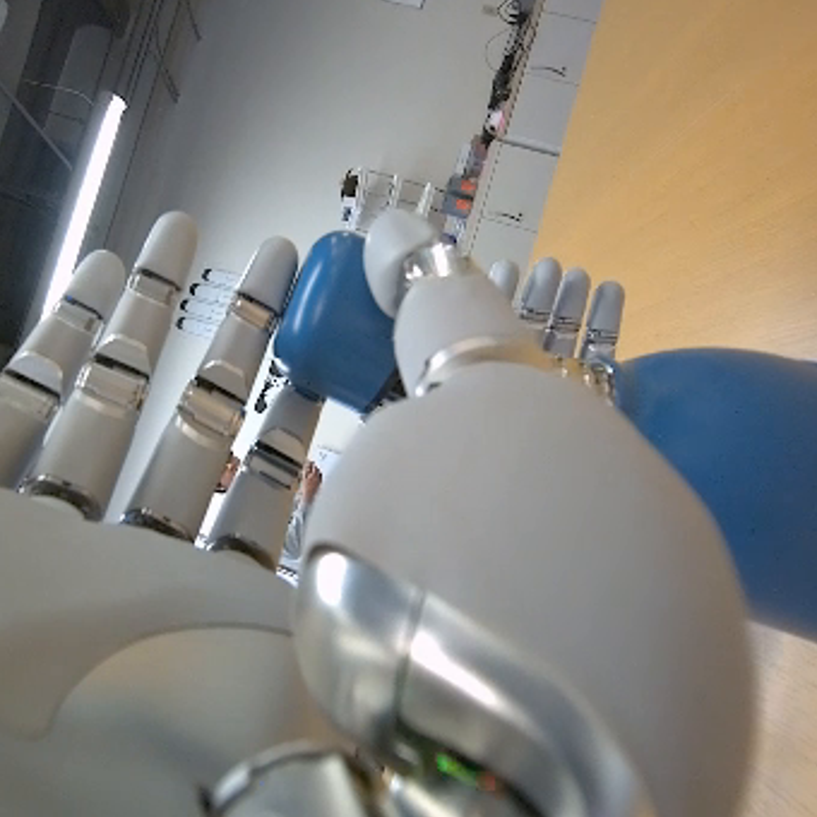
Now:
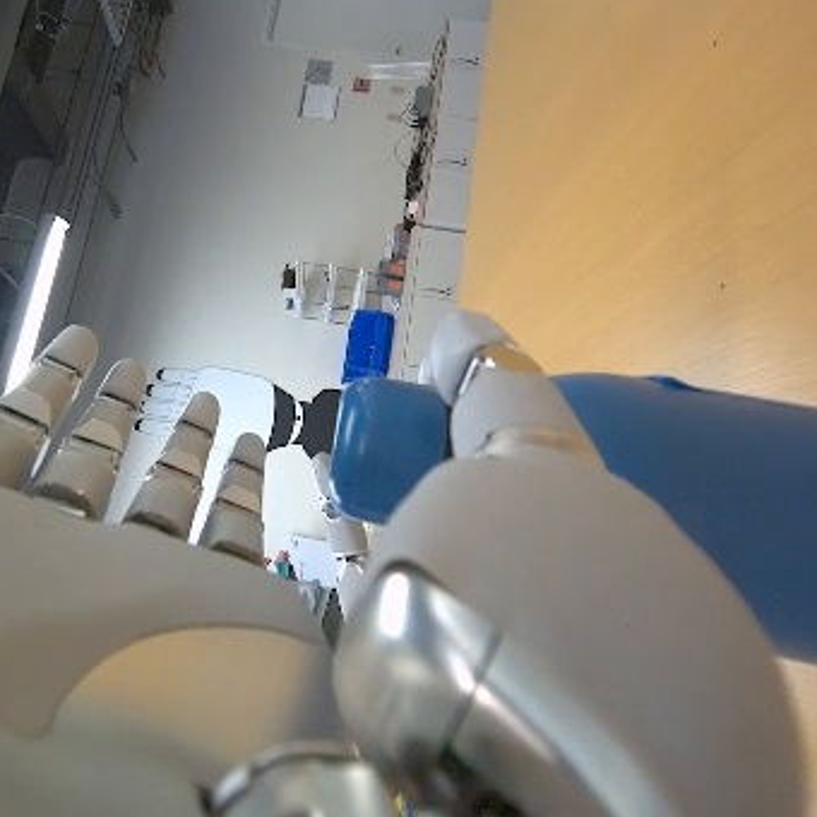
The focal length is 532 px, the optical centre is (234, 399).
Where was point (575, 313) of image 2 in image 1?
[675, 265]
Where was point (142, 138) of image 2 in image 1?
[210, 11]
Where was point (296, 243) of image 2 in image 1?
[362, 148]
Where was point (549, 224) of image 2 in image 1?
[663, 160]
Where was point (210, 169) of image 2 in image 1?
[279, 54]
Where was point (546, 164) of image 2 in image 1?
[674, 88]
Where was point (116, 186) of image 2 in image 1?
[176, 65]
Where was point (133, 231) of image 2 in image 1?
[191, 119]
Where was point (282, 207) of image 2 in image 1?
[352, 106]
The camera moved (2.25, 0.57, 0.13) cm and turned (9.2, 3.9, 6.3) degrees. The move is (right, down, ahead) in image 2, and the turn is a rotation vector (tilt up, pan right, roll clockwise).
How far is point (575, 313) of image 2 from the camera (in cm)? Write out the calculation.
Match in image 1: (675, 265)
Lens distortion: small, but non-square pixels can throw off triangulation
Depth ≈ 54.4 cm
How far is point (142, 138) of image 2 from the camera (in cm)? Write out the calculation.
Match in image 1: (210, 11)
Lens distortion: small, but non-square pixels can throw off triangulation
Depth ≈ 400.9 cm
